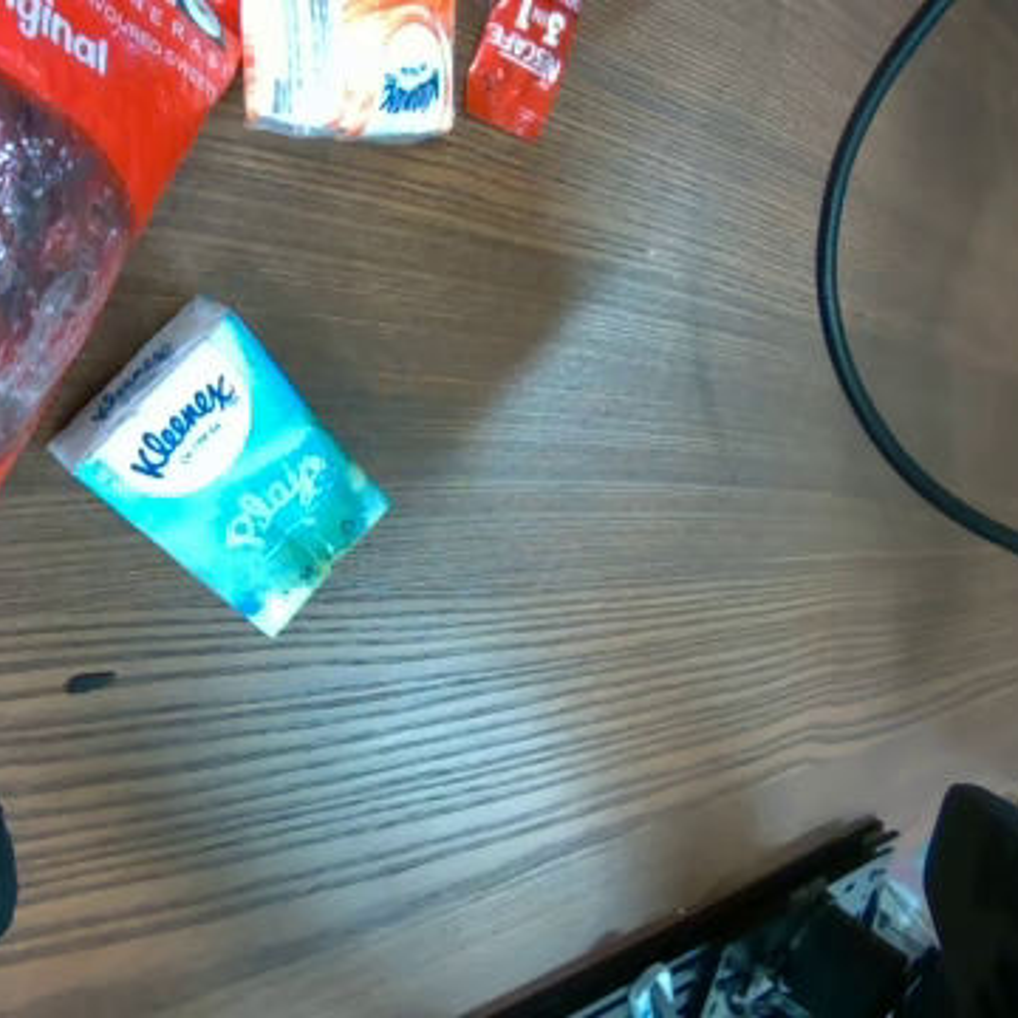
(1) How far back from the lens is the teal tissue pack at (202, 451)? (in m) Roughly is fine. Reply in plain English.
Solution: It's 0.21 metres away.
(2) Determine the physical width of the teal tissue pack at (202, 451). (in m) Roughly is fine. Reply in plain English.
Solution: Around 0.05 metres, I'd say.
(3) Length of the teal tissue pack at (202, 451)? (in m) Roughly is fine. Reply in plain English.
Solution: Approximately 0.07 metres.
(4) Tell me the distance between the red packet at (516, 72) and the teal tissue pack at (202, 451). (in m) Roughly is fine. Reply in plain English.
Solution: Looks like 0.14 metres.
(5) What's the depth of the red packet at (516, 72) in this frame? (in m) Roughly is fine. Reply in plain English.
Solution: I'd say 0.26 metres.
